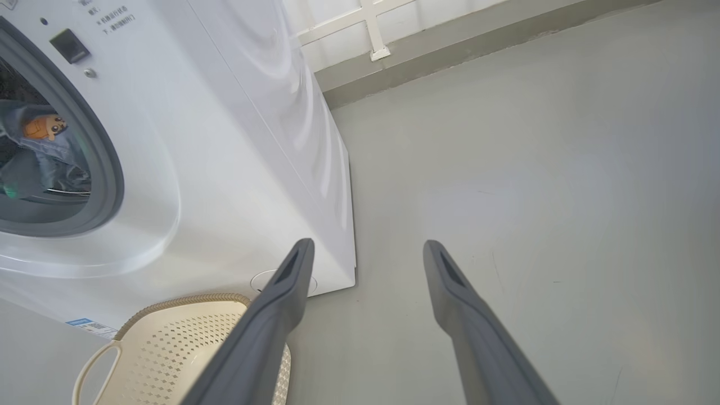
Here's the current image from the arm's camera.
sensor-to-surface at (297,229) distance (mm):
341
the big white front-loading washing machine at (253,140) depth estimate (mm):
259
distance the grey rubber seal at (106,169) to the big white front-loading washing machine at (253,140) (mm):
171
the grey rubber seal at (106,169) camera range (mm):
282
